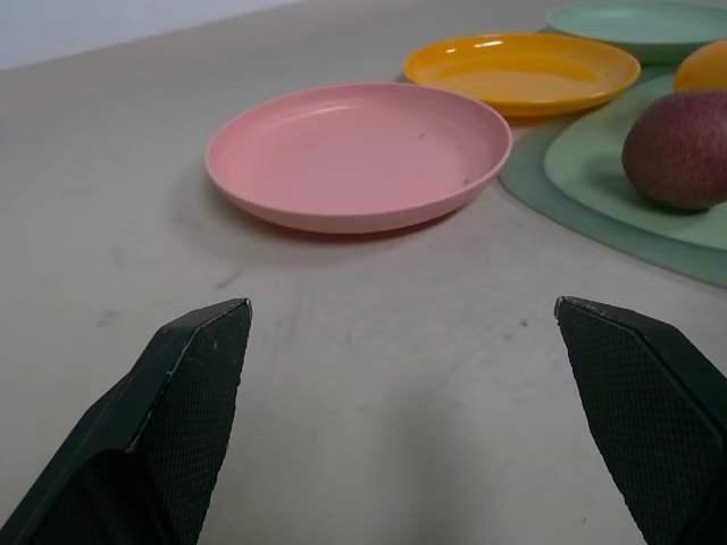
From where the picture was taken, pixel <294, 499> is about 13.7 cm away.
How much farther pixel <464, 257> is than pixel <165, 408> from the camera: 16.0 cm.
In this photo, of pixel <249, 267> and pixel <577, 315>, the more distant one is pixel <249, 267>.
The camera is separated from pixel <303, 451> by 14.9 cm.
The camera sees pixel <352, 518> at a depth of 13.2 cm.
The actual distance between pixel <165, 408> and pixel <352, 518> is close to 9.0 cm.
